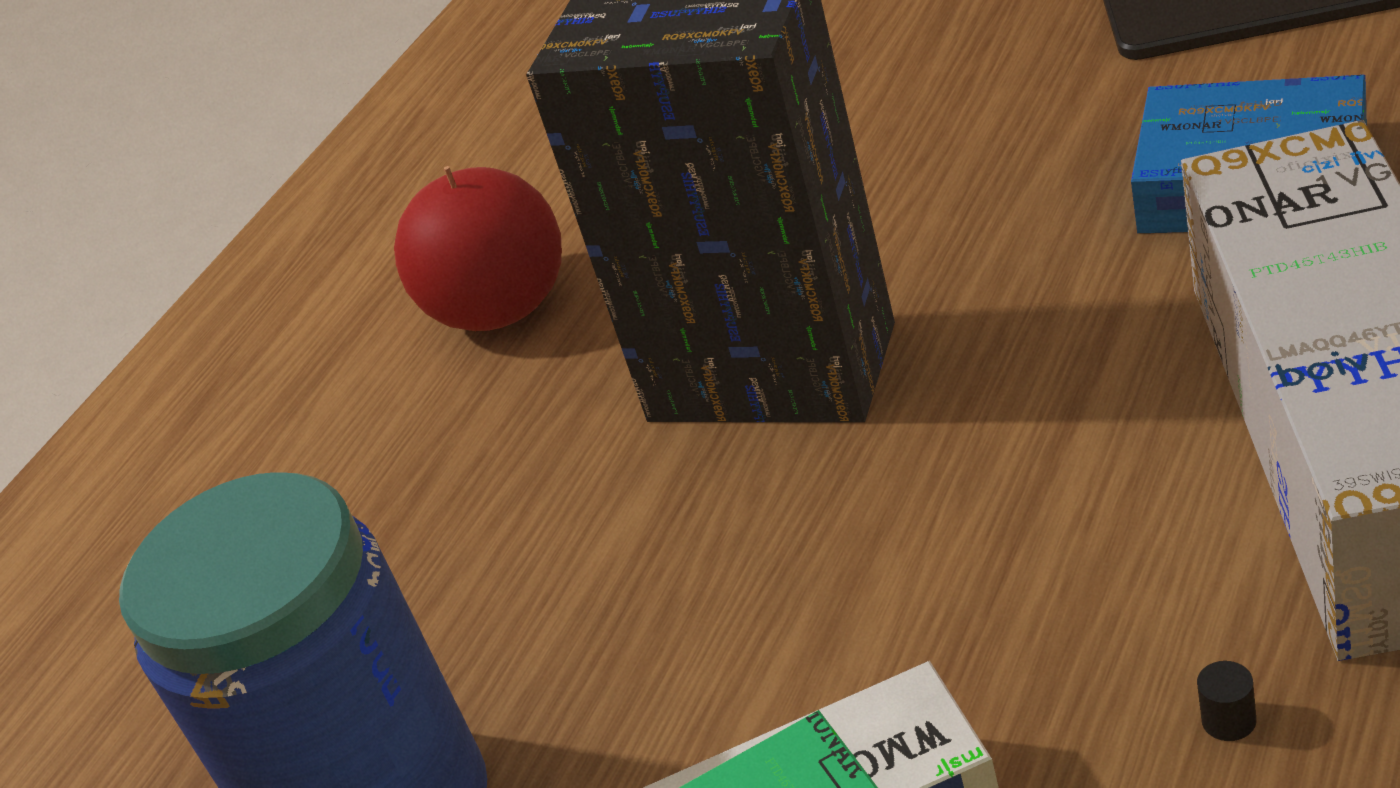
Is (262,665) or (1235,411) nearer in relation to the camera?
(262,665)

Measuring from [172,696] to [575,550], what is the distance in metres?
0.205

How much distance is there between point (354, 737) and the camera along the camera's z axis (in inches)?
23.13

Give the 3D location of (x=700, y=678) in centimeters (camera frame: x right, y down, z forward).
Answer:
(0.0, 10.1, 67.8)

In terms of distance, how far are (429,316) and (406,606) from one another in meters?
0.298

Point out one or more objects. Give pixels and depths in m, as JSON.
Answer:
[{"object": "box", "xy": [1314, 352], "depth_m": 0.631}, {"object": "cap", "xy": [1227, 700], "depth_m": 0.592}]

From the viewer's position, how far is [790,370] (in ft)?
2.460

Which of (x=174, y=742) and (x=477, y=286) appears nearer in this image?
(x=174, y=742)

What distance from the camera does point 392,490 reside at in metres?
0.799

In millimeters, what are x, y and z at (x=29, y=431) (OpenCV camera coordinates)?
(-840, 47, 2401)

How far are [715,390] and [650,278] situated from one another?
0.059 meters

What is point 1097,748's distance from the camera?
2.013ft

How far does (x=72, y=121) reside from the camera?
3.031 metres

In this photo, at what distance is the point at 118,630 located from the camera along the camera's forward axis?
774mm

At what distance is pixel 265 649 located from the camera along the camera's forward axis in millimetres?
559

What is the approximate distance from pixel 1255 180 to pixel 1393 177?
4.8 centimetres

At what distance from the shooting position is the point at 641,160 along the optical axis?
0.698 m

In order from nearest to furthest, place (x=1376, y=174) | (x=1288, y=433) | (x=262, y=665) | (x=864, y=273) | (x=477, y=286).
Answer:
1. (x=262, y=665)
2. (x=1288, y=433)
3. (x=1376, y=174)
4. (x=864, y=273)
5. (x=477, y=286)
